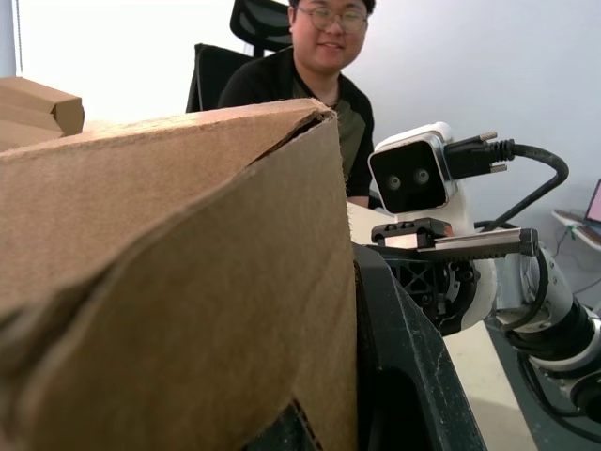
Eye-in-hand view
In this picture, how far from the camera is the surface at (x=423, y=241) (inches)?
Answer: around 7.3 inches
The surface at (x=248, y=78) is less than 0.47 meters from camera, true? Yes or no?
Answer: no
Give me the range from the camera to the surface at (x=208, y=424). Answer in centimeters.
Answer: around 4.5 centimeters
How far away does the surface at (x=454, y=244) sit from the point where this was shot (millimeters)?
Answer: around 179 millimeters
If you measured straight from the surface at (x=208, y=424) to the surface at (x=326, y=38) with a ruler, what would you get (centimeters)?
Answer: around 95.7 centimeters
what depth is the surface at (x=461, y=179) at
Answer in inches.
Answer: around 8.3 inches
